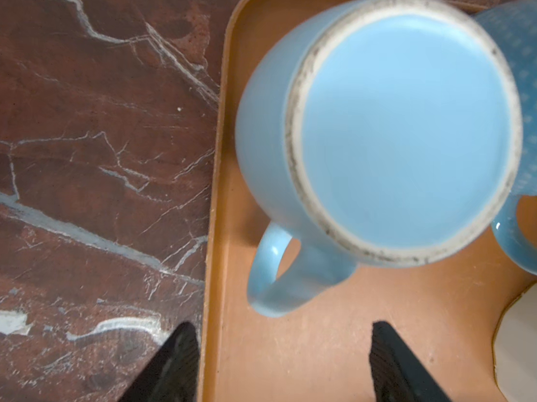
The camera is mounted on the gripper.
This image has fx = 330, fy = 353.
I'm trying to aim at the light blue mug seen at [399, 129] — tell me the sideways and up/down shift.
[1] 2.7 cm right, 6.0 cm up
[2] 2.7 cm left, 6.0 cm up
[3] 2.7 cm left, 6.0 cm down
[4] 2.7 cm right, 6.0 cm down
[1]
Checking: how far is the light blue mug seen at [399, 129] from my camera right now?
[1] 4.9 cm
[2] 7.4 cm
[2]
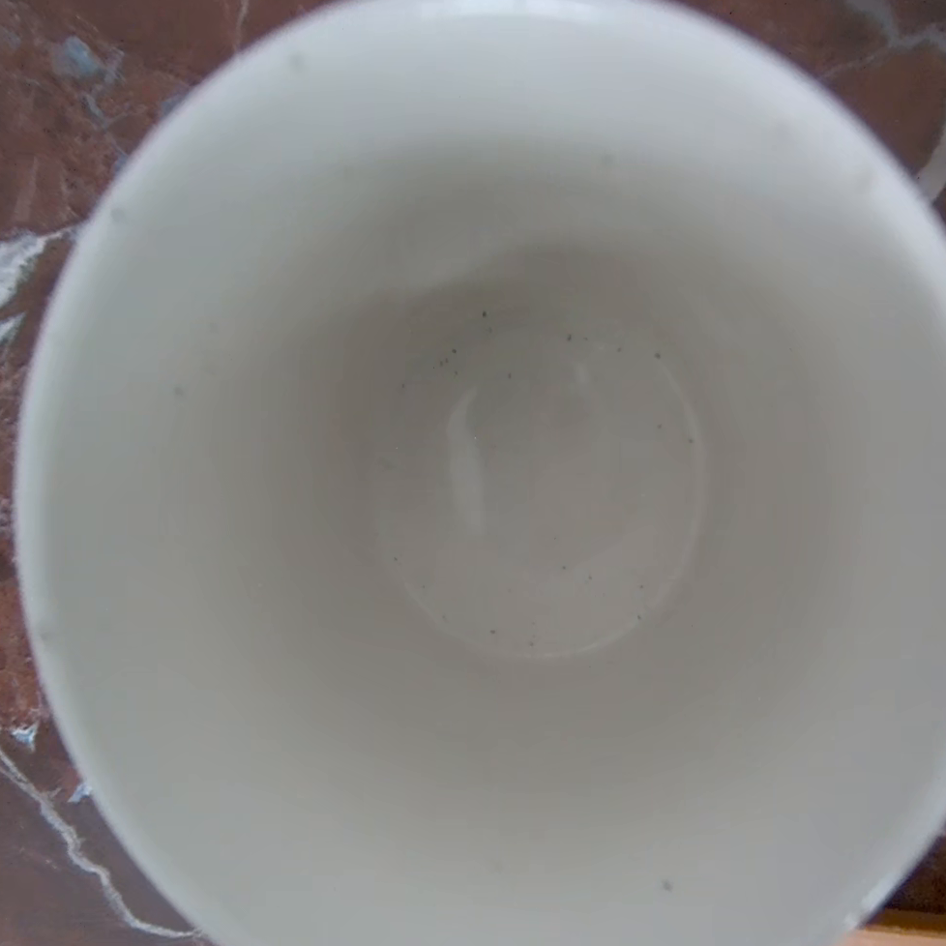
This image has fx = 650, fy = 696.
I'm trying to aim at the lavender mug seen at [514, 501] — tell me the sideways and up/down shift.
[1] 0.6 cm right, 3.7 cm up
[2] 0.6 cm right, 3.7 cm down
[1]
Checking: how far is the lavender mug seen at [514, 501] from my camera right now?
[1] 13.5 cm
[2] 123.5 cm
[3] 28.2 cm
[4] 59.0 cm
[1]
